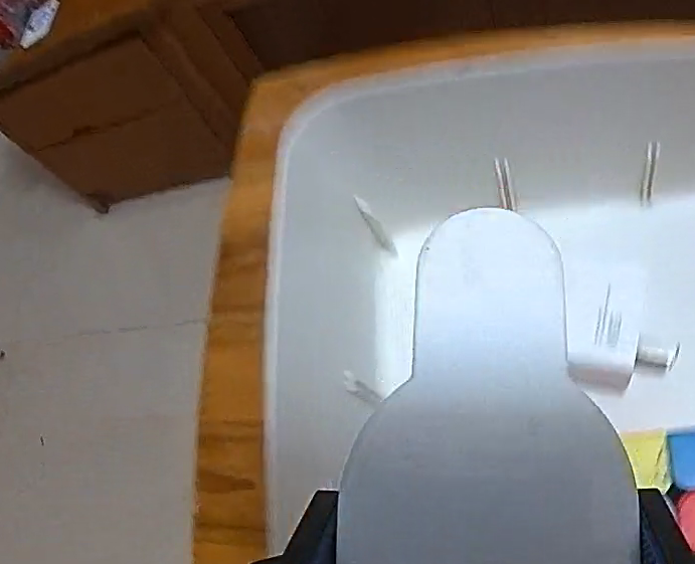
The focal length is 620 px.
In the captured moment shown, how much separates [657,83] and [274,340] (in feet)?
0.475

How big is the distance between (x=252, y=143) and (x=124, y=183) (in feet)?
3.309

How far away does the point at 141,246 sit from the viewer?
1231 mm

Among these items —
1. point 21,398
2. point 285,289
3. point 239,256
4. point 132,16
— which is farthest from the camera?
point 21,398

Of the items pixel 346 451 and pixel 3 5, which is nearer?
pixel 346 451

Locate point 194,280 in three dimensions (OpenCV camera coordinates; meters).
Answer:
(-0.289, -0.006, 1.142)

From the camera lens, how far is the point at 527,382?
0.323 feet

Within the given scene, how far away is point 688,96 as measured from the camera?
18.0 centimetres

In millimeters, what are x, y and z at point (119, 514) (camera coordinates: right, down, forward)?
(-430, 397, 1009)

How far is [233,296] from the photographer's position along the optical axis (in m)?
0.282

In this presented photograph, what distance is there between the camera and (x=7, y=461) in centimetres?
115.8

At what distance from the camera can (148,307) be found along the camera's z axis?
1.161 m

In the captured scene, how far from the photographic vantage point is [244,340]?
0.271 metres

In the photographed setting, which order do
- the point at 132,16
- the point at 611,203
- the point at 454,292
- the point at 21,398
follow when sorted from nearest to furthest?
1. the point at 454,292
2. the point at 611,203
3. the point at 132,16
4. the point at 21,398

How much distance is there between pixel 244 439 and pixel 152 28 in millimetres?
760

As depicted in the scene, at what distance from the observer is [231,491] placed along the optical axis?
24.4 centimetres

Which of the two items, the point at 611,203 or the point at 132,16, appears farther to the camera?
the point at 132,16

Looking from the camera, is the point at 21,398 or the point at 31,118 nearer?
the point at 31,118

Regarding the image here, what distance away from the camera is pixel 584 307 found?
0.646 ft

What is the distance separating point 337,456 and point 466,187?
0.113 metres

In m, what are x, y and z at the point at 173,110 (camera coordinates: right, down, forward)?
(-0.305, -0.292, 1.002)

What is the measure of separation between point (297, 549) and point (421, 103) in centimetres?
14.9

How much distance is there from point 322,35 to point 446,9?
0.215 metres
